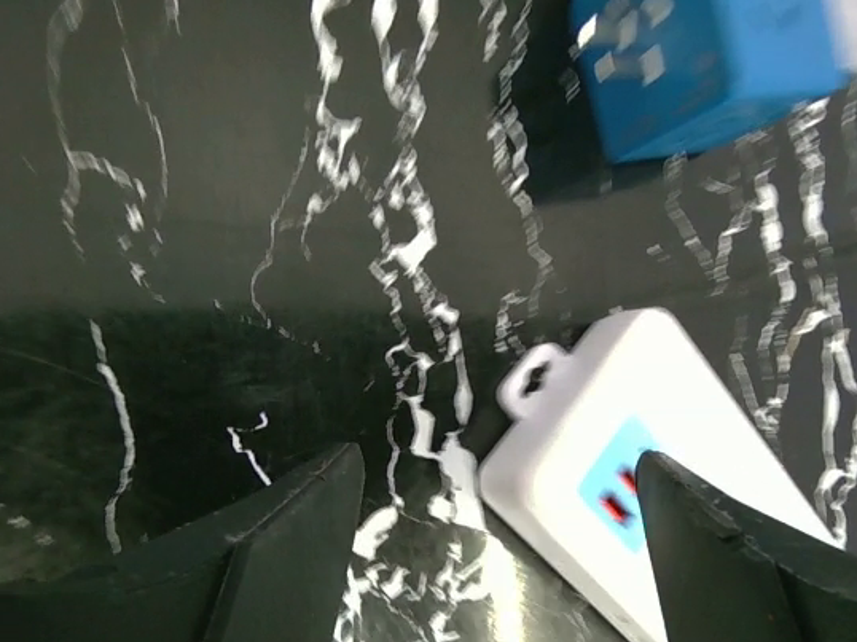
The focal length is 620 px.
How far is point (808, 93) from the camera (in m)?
0.20
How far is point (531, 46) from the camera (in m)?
0.21
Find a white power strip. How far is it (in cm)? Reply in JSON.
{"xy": [636, 389], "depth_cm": 18.9}
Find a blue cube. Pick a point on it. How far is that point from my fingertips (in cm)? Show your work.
Where the fingertips would meet: pixel (500, 469), depth: about 14.9 cm
Blue cube: pixel (685, 75), depth: about 19.0 cm
Ahead = object depth - fingertip depth = 19.0 - 14.9 = 4.1 cm
Right of the fingertips: about 5.6 cm
Down from the fingertips: about -11.5 cm
Total distance = sqrt(ahead^2 + right^2 + down^2) = sqrt(4.1^2 + 5.6^2 + (-11.5)^2) = 13.4 cm
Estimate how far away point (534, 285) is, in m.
0.21
